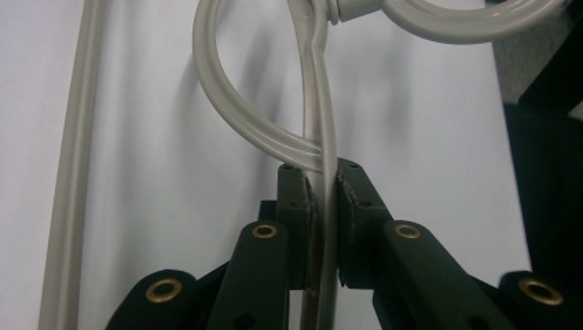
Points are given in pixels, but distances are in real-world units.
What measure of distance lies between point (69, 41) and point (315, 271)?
180mm

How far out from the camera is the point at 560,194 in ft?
0.738

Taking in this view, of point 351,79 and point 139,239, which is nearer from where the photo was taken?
point 139,239

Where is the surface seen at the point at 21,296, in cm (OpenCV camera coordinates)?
(-10.1, 4.9, 11.1)

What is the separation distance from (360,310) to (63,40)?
204 mm

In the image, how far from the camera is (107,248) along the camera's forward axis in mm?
125

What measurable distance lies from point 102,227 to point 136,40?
10.5 cm

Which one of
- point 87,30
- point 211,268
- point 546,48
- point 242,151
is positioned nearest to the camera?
point 211,268

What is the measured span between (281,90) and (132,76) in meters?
0.079

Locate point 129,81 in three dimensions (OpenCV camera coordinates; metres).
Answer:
(-0.085, -0.044, 0.156)

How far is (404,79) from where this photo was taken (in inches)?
6.48

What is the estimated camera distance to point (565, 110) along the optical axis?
1.079 ft

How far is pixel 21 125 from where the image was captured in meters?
0.143

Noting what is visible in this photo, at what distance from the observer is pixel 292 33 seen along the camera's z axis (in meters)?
0.173

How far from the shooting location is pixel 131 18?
0.566 ft

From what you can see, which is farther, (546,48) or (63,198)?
(546,48)

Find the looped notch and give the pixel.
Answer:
(323, 200)

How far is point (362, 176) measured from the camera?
0.093m
